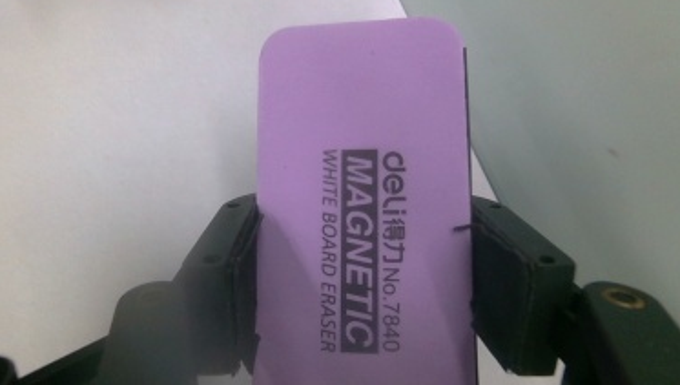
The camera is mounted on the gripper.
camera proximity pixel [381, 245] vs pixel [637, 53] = pixel [381, 245]
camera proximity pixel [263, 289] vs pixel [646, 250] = pixel [263, 289]
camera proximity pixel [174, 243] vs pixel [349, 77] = pixel [349, 77]
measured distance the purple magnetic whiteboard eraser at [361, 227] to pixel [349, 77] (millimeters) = 31
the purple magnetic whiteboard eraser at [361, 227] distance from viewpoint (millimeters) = 78
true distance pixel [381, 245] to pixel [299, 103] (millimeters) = 34
